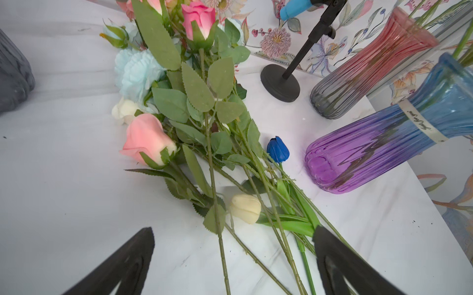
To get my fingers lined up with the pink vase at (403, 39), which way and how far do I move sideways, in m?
right 0.297
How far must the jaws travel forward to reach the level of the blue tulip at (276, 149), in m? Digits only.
0.184
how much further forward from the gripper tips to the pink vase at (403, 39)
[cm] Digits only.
27.4
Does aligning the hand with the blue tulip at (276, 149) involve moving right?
yes
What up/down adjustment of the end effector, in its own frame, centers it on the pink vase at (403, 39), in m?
up 0.110
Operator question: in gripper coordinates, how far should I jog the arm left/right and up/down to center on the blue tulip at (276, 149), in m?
right 0.072 and down 0.046
